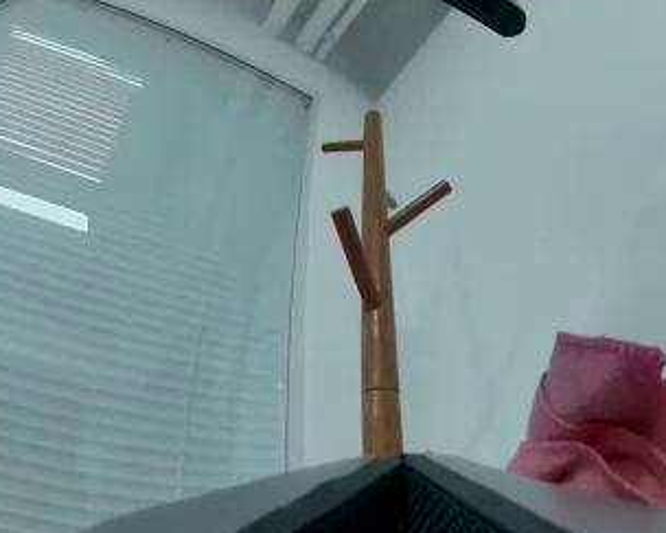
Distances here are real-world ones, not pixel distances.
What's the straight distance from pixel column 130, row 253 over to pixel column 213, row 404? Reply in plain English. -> The distance separating pixel column 130, row 253 and pixel column 213, row 404 is roughly 31.6 centimetres.
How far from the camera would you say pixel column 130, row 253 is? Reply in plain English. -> From the lens, pixel column 130, row 253 is about 59.2 centimetres away.
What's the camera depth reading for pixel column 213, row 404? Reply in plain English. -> In this image, the depth of pixel column 213, row 404 is roughly 51.9 centimetres.
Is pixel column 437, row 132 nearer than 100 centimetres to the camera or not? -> Yes.
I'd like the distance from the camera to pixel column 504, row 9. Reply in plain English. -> Pixel column 504, row 9 sits 16.9 centimetres from the camera.
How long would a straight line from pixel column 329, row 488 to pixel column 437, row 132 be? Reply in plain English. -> The straight-line distance between pixel column 329, row 488 and pixel column 437, row 132 is 81.7 centimetres.
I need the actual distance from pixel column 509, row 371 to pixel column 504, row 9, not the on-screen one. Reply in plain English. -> Pixel column 509, row 371 and pixel column 504, row 9 are 38.8 centimetres apart.
